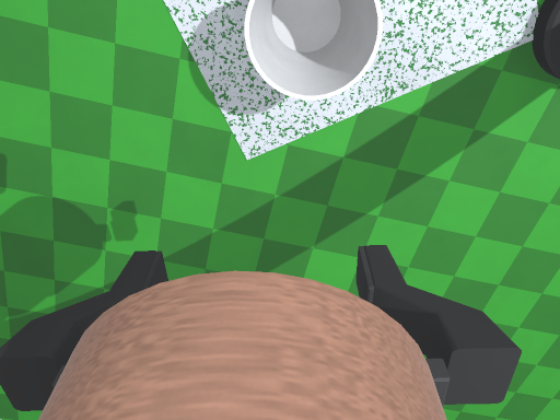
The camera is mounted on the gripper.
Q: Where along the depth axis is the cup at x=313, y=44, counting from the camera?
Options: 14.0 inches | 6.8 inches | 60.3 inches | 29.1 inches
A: 14.0 inches
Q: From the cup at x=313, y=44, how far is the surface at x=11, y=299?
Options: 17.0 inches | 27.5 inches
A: 17.0 inches
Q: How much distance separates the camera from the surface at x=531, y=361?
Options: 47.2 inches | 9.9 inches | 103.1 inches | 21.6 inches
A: 21.6 inches
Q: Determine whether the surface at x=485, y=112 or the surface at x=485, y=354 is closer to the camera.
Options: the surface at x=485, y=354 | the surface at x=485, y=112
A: the surface at x=485, y=354
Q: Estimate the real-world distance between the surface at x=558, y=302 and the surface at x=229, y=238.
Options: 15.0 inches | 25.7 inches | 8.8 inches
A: 15.0 inches
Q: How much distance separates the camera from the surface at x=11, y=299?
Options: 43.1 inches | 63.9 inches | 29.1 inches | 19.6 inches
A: 19.6 inches
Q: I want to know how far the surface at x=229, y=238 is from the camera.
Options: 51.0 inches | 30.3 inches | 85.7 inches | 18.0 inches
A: 18.0 inches
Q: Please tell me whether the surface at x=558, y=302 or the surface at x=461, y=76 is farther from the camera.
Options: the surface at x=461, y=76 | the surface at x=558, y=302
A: the surface at x=558, y=302
